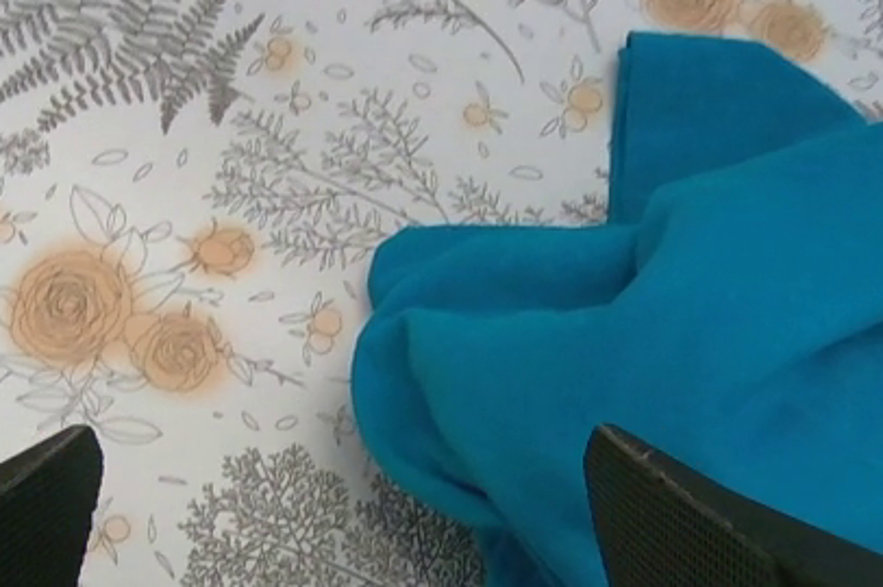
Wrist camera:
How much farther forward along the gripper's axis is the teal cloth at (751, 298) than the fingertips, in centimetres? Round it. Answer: Close to 5cm.
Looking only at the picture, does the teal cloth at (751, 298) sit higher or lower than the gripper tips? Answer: The teal cloth at (751, 298) is higher in the picture.
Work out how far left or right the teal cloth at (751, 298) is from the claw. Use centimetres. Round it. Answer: Just about 9cm to the right.
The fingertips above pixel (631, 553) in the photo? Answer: Yes.
